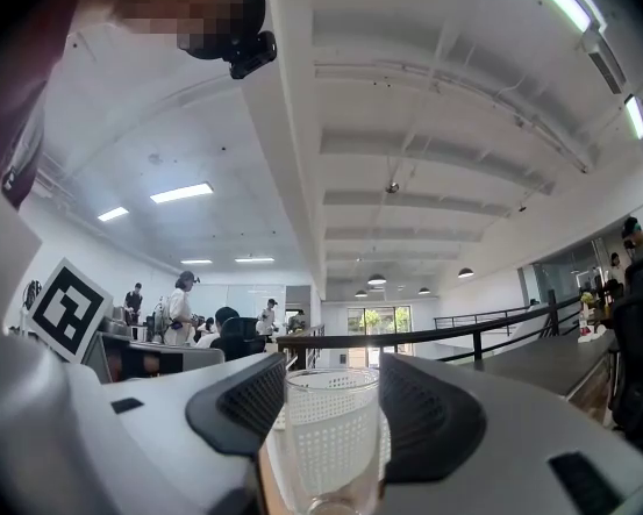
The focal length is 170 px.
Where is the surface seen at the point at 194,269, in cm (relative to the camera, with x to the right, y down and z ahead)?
(-494.0, 39.2, 612.2)

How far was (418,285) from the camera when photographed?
656.5 centimetres

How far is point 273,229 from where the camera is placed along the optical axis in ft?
16.603

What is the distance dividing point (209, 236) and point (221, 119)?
163.38 inches

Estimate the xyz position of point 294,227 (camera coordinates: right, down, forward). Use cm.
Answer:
(-30.7, -34.8, 201.8)

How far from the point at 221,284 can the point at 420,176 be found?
22.330ft

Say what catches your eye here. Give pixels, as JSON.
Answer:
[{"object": "cup", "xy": [329, 463]}]

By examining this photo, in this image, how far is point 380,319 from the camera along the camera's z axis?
20.812ft

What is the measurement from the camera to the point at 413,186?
3423 mm

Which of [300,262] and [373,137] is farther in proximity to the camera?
[300,262]

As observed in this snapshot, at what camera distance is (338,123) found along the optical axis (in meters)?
2.198

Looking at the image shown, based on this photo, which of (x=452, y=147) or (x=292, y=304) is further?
(x=292, y=304)

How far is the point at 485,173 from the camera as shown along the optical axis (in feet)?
7.686

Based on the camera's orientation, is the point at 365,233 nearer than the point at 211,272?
Yes

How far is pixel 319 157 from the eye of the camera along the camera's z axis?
2.605 meters

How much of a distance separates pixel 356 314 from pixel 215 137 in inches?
259.45

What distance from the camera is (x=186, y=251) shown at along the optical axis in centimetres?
600.7

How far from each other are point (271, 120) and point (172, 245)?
718.6 centimetres
